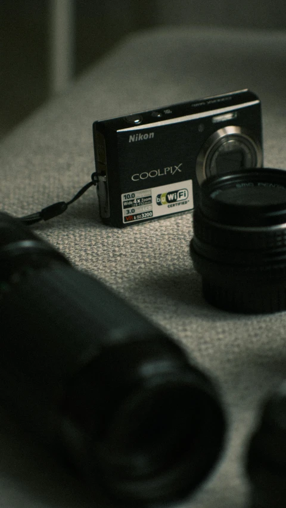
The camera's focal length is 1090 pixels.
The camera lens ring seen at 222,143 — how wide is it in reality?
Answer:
roughly 3.7 centimeters
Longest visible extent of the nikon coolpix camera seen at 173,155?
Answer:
roughly 10.5 centimeters
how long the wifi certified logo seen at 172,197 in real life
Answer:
roughly 2.0 centimeters
